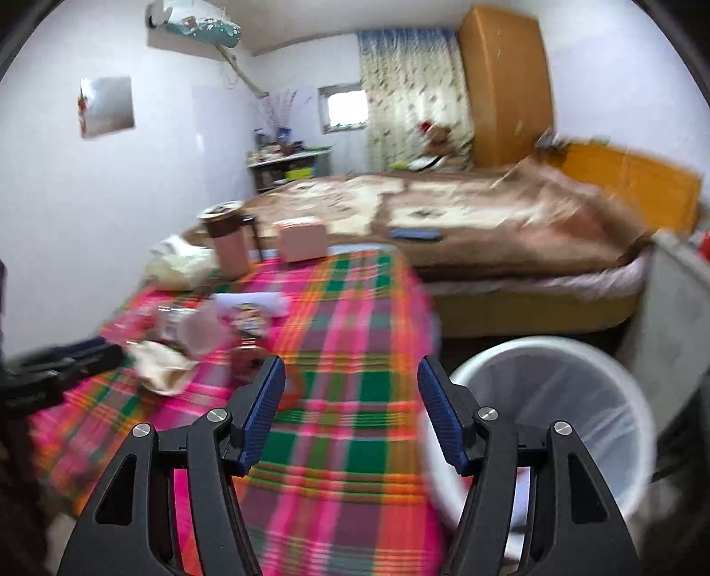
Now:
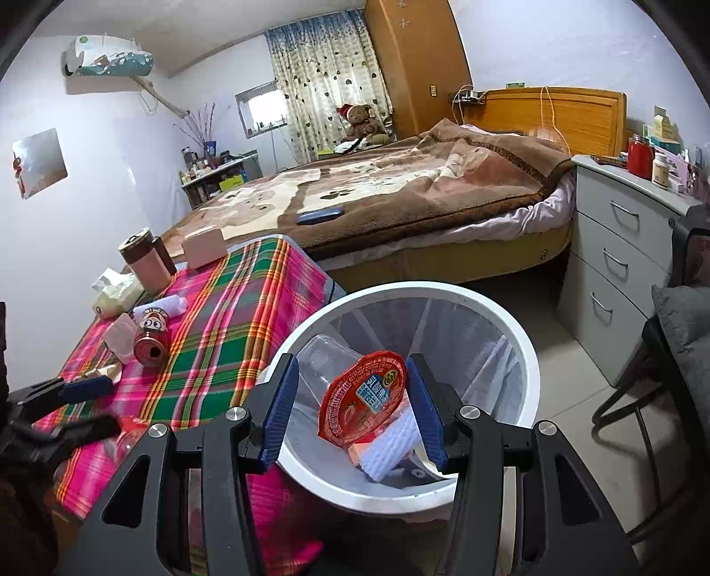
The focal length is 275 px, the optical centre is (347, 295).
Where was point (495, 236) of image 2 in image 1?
[578, 296]
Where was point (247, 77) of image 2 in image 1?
[332, 72]
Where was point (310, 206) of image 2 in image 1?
[399, 220]
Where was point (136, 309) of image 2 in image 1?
[219, 296]
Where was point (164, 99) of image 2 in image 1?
[246, 76]
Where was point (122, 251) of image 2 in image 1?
[204, 221]
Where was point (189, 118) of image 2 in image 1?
[267, 100]
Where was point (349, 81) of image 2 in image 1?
[433, 99]
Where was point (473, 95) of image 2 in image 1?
[555, 143]
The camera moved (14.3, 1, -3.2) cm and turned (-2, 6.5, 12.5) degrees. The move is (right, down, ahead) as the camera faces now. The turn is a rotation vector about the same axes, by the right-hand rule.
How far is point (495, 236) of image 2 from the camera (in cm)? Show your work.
Same point in image 1: (578, 296)
Lens distortion: too large to triangulate
Estimated depth ≈ 62.1 cm
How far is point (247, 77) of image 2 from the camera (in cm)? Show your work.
Same point in image 1: (332, 72)
Lens distortion: too large to triangulate
Estimated depth ≈ 193.1 cm
